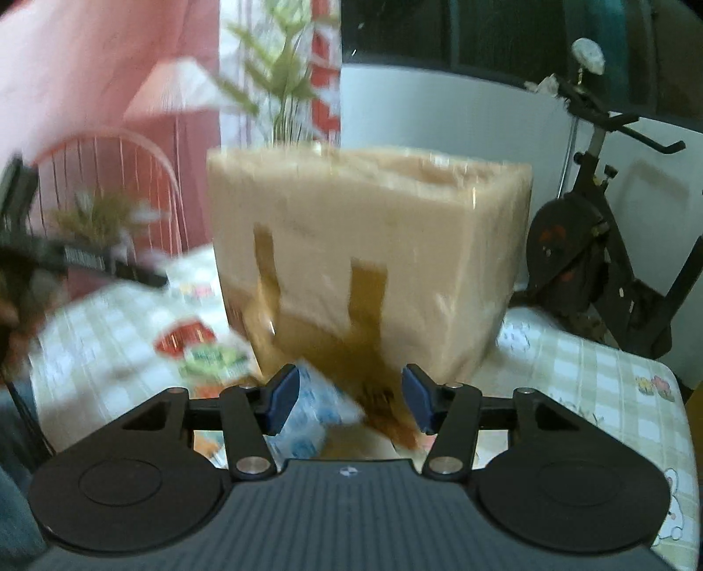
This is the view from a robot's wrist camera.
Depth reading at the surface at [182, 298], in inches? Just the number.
18.9
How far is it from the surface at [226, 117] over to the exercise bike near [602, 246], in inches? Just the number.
49.1
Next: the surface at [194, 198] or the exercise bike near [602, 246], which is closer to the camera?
surface at [194, 198]
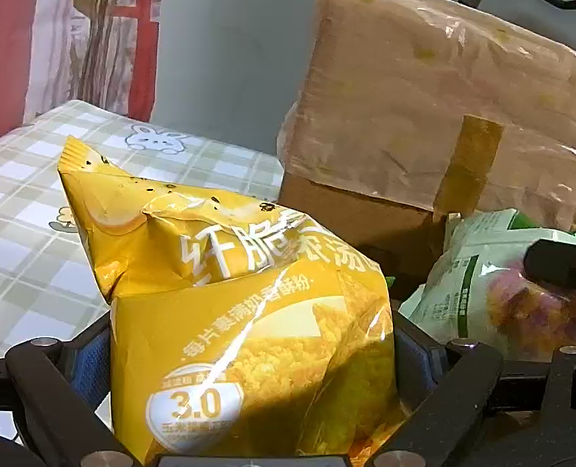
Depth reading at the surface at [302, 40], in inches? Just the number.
57.6
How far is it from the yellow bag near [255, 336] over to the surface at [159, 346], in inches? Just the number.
0.8
